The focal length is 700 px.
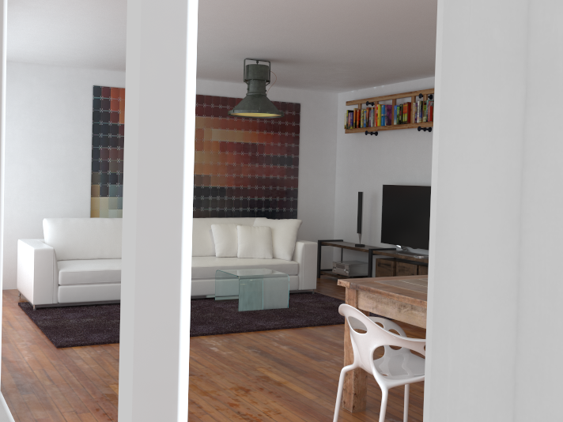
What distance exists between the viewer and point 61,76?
7827 millimetres

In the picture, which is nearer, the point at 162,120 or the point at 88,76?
the point at 162,120

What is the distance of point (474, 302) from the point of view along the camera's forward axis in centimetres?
58

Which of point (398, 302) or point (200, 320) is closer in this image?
point (398, 302)

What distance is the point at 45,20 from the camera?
18.0ft

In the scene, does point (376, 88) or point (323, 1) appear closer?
point (323, 1)

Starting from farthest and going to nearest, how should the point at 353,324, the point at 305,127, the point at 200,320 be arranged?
1. the point at 305,127
2. the point at 200,320
3. the point at 353,324

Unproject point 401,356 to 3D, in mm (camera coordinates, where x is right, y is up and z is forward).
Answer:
(612, -746, 3620)

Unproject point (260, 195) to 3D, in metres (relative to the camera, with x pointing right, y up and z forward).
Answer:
(-0.27, 0.20, 9.12)

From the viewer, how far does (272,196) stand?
30.2 ft

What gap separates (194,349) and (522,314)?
4.83 metres

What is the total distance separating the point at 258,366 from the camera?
4.86m

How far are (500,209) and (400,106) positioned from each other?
306 inches

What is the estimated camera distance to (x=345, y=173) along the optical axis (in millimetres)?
9470

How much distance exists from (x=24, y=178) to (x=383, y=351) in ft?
14.8

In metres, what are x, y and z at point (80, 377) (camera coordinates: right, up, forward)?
(-1.28, -1.06, 4.45)

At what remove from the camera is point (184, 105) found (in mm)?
1267

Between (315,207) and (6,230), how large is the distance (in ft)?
13.1

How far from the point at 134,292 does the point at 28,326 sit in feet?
16.6

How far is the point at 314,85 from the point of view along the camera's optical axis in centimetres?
893

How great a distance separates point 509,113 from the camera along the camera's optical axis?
591mm

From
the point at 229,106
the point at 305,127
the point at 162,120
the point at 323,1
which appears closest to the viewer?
the point at 162,120

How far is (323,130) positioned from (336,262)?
185cm
